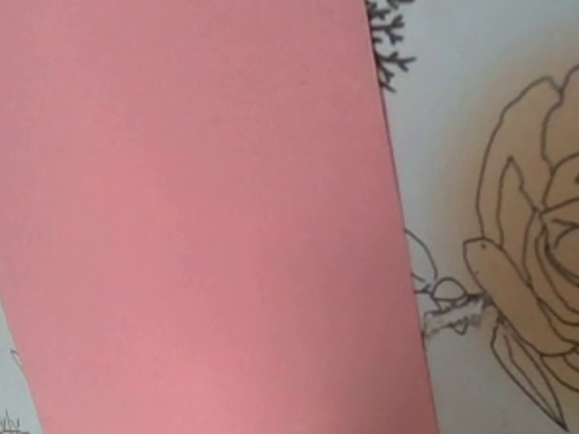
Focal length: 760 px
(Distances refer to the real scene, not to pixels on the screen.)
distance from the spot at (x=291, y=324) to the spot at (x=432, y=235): 0.022 meters
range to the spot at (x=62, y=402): 0.137 meters
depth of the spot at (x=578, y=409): 0.058 meters
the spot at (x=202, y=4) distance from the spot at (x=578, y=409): 0.051 meters
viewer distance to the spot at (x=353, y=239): 0.071 meters
